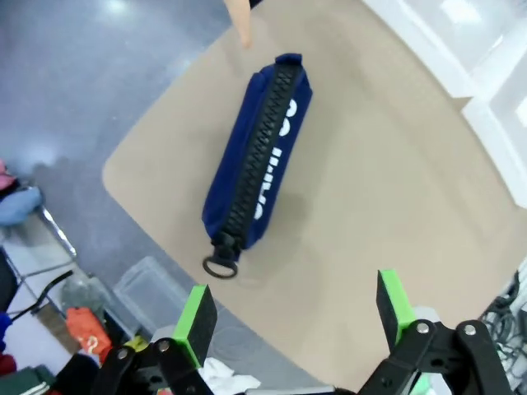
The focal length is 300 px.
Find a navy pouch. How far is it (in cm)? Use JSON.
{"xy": [240, 201], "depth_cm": 28.0}
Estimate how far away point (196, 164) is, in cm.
36.9
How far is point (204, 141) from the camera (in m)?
0.365
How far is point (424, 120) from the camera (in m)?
0.357
